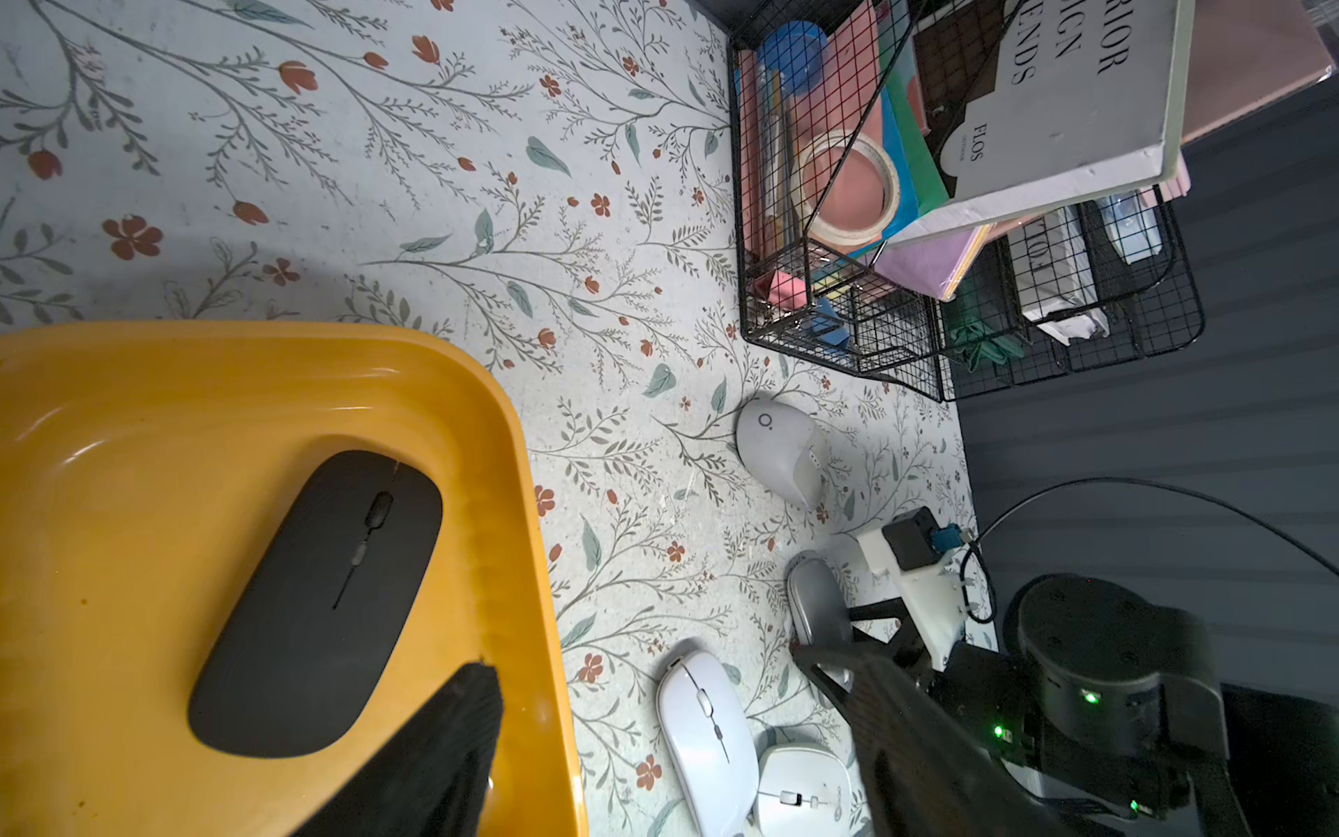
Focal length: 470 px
### Would you mind estimating how wide the white mouse at (x=778, y=437) is, in mm? Just the number.
82

### The black mouse at (x=304, y=646) or the white mouse at (x=778, y=437), farther from camera?
white mouse

